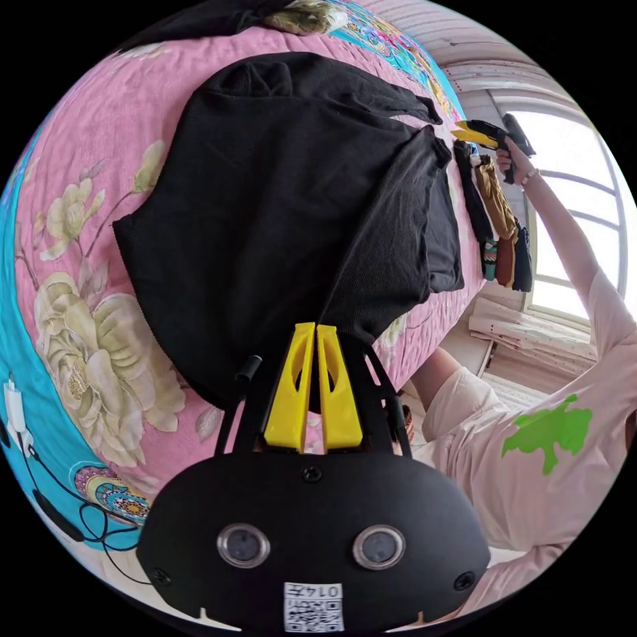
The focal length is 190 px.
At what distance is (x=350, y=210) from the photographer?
0.237m

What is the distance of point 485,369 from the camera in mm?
1573

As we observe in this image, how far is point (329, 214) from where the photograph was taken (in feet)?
0.724

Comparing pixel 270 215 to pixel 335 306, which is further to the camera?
pixel 335 306

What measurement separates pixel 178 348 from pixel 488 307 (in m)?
2.770

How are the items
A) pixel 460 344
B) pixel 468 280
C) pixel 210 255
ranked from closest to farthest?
pixel 210 255 < pixel 468 280 < pixel 460 344

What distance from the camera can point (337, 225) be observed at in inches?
9.04

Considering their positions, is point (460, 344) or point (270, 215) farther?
point (460, 344)

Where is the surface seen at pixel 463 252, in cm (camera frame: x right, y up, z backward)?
(57.0, 26.5, -59.7)

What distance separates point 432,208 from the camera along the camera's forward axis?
0.409 metres

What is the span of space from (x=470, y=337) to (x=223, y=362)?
2662mm

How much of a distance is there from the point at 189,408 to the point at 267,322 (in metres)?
0.130

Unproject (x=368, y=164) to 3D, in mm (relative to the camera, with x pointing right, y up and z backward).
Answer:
(79, 248, -241)

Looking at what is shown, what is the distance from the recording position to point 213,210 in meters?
0.146

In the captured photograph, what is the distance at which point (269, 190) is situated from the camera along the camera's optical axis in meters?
0.171

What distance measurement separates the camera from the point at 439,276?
42.0 cm

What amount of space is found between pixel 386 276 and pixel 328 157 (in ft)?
0.630

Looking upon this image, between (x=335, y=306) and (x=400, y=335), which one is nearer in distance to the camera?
(x=335, y=306)

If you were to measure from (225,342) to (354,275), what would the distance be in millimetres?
177

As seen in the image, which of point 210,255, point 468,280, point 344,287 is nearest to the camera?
point 210,255

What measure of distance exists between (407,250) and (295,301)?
0.782 ft

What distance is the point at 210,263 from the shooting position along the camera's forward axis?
0.157 m

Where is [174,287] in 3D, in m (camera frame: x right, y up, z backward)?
(-0.130, 0.029, -0.142)
